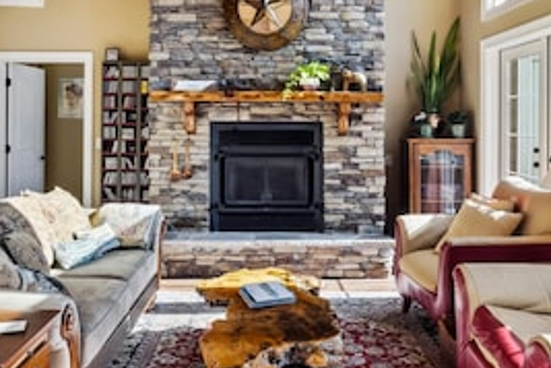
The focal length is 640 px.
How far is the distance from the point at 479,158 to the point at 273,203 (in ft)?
6.68

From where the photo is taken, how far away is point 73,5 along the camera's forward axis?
6.80m

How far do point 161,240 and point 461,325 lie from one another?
2.87 m

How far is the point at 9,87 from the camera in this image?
6974 millimetres

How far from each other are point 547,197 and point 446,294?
3.05 feet

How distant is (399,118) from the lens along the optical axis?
6.79 meters

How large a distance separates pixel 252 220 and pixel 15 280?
3278 mm

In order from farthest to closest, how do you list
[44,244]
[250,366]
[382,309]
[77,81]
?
1. [77,81]
2. [382,309]
3. [44,244]
4. [250,366]

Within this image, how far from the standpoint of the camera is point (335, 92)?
19.0ft

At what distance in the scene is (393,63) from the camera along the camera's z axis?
6742mm

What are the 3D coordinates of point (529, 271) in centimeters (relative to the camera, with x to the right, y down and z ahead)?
(119, 40, 307)

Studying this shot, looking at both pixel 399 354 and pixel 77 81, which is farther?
pixel 77 81

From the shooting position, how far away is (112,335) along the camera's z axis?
3.35 metres

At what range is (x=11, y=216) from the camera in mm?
3468

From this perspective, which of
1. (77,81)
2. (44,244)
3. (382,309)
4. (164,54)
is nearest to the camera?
(44,244)

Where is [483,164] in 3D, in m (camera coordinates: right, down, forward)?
(1.98, -0.20, 6.14)

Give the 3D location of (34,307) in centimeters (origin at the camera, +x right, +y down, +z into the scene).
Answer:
(-96, 48, 261)

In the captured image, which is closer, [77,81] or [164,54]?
[164,54]

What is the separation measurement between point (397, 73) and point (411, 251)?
9.10ft

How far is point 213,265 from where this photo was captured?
558cm

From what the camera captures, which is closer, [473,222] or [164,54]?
[473,222]

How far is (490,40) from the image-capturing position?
19.0 feet

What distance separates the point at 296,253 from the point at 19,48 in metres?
3.81
